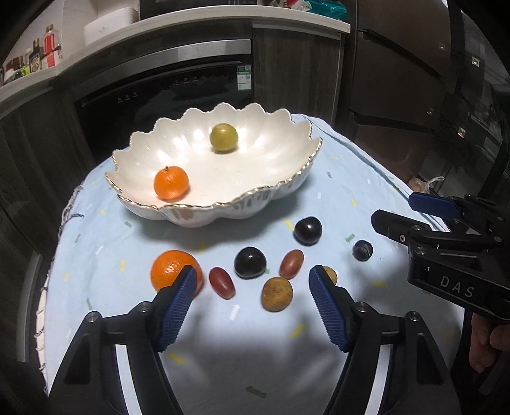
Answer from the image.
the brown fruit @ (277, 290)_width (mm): 25
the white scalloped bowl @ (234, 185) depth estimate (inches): 9.9
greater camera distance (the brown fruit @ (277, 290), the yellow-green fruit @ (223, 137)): yellow-green fruit
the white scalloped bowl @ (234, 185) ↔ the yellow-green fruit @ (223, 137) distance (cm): 9.3
